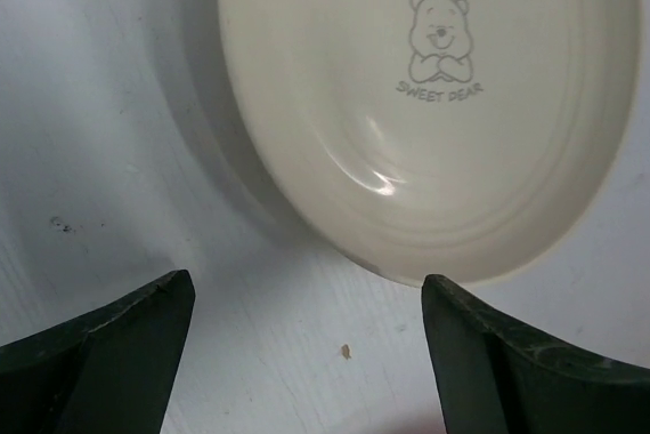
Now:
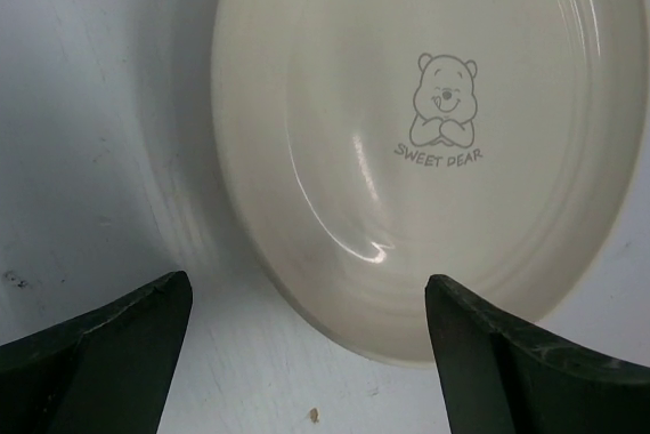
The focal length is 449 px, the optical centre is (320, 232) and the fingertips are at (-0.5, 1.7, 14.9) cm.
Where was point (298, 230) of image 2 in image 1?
[312, 166]
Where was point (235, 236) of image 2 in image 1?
[257, 176]
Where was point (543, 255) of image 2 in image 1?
[551, 184]
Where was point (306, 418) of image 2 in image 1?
[338, 354]
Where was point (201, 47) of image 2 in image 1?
[207, 0]
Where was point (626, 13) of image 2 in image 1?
out of view
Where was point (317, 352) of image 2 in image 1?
[345, 287]
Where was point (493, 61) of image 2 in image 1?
out of view
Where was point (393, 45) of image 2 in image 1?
out of view
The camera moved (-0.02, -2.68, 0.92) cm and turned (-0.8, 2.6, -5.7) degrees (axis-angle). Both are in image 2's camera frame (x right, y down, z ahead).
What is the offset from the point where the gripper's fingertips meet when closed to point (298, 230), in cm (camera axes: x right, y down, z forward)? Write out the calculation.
Match in image 1: (312, 166)
Lens distortion: small
Without the rotation = (312, 166) rotated by (0.8, -2.6, 5.7) degrees = (299, 158)
Parallax in y = 158 - 230 = -72 px
Pixels from centre = 158 - 232 = -74 px
Depth = (focal length * move down - pixels from centre * move ahead) / parallax = (449 * (-2.68) - (-74) * 0.92) / (-72) = (-1203.32 - (-68.08)) / (-72) = -1135.24 / (-72) = 15.8 cm
Right of the camera = (x - centre x) * depth / focal length = (298 - 320) * 15.8 / 449 = -0.8 cm
Down from the camera = (y - centre y) * depth / focal length = (230 - 232) * 15.8 / 449 = -0.1 cm
Offset = (right, down, depth) - fingertips = (-0.8, -0.1, 15.8) - (-0.5, 1.7, 14.9) = (-0.3, -1.8, 0.9) cm
If I closed now, would that point be between the fingertips? no
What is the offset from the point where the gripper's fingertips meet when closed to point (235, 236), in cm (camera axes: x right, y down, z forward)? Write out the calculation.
Match in image 1: (257, 176)
Lens distortion: small
Without the rotation = (257, 176) rotated by (0.8, -2.6, 5.7) degrees = (242, 162)
Parallax in y = 162 - 236 = -74 px
Pixels from centre = 162 - 232 = -70 px
Depth = (focal length * move down - pixels from centre * move ahead) / parallax = (449 * (-2.68) - (-70) * 0.92) / (-74) = (-1203.32 - (-64.4)) / (-74) = -1138.92 / (-74) = 15.4 cm
Right of the camera = (x - centre x) * depth / focal length = (235 - 320) * 15.4 / 449 = -2.9 cm
Down from the camera = (y - centre y) * depth / focal length = (236 - 232) * 15.4 / 449 = 0.1 cm
Offset = (right, down, depth) - fingertips = (-2.9, 0.1, 15.4) - (-0.5, 1.7, 14.9) = (-2.4, -1.6, 0.5) cm
If I closed now, would that point be between the fingertips? maybe
